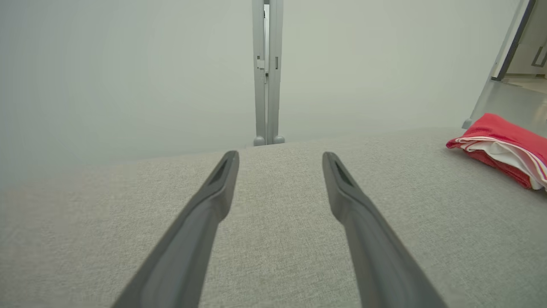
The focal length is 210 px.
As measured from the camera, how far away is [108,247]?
0.210 metres

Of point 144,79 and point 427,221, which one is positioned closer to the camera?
point 427,221

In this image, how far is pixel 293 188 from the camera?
0.294 m

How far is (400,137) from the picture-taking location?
466mm

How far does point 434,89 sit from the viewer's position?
31.66 inches

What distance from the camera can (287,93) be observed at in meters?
0.672

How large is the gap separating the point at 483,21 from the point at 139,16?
3.679 feet

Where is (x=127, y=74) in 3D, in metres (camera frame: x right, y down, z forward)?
(-0.394, -0.195, 0.546)

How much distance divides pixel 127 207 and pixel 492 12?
1.217 meters

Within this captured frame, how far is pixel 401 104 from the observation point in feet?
2.627

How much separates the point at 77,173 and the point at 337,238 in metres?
0.417

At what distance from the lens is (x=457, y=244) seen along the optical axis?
8.66 inches

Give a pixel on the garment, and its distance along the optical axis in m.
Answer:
(504,145), 0.325 m

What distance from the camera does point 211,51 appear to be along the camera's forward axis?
0.571 m

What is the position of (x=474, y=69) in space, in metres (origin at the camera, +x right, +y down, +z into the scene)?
(0.809, -0.311, 0.803)

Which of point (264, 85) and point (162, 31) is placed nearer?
point (162, 31)

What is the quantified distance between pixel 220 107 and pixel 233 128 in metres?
0.084

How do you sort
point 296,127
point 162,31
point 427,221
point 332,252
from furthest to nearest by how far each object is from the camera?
point 296,127, point 162,31, point 427,221, point 332,252
